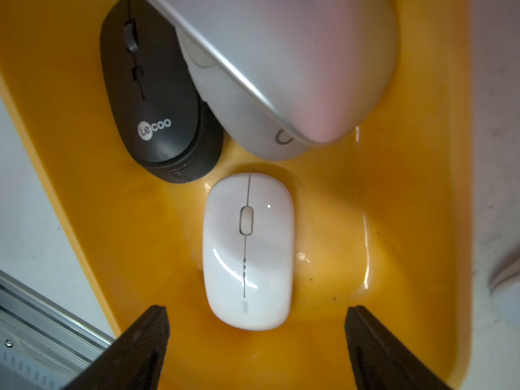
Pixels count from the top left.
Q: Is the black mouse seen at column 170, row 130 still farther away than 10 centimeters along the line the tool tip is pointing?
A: nope
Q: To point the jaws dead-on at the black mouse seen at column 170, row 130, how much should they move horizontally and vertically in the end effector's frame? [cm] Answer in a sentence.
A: Correction is 5.2 centimeters left and 6.3 centimeters up.
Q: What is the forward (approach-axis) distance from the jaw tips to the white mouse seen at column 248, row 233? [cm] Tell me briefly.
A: Roughly 4.9 centimeters ahead of the tips.
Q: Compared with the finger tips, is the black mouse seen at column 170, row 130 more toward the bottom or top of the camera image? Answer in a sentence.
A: The black mouse seen at column 170, row 130 is nearer the top of the camera image than the finger tips.
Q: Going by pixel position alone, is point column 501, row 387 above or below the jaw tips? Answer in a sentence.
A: Point column 501, row 387 appears below the jaw tips in the 2D image.
